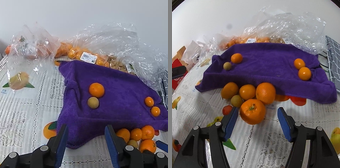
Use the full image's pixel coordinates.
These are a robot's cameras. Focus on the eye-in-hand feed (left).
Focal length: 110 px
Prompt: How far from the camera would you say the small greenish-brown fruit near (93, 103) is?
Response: About 239 millimeters

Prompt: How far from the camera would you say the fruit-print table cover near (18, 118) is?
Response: About 179 millimeters

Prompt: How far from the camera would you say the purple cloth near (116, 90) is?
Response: About 335 millimeters

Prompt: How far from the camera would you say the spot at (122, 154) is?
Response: About 64 millimeters

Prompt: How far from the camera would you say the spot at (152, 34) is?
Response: About 438 millimeters

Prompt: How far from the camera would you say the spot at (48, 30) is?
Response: About 406 millimeters

